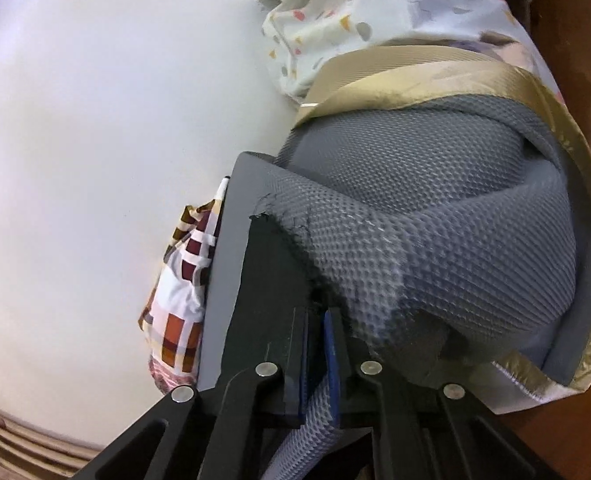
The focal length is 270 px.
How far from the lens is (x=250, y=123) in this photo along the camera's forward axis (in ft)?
2.377

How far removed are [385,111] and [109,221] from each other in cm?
78.4

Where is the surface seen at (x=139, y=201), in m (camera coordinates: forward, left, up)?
(0.693, 0.458, 0.112)

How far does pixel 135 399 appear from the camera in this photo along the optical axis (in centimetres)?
89.2

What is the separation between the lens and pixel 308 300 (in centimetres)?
16.3

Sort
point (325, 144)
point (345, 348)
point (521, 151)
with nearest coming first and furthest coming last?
point (345, 348), point (521, 151), point (325, 144)

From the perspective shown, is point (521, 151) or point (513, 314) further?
point (521, 151)

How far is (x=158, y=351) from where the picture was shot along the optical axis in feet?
2.264

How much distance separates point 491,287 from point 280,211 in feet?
0.665

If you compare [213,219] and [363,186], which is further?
[213,219]

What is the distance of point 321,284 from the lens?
0.175 meters

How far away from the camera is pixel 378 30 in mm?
277

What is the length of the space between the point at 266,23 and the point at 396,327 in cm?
70.5

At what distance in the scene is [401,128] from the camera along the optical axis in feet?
0.796

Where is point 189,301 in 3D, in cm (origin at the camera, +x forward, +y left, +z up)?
(66.5, 28.1, -16.1)

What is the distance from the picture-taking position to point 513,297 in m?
0.125

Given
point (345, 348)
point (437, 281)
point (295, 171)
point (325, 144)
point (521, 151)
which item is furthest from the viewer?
point (295, 171)

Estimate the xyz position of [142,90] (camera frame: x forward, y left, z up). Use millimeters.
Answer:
(586, 435, 418)

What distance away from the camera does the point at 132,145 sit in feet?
2.081

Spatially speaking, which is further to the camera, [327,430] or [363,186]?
[363,186]

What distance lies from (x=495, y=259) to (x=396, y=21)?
12.87 inches

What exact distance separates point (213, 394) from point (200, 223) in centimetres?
64.1

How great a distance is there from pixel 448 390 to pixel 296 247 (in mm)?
172
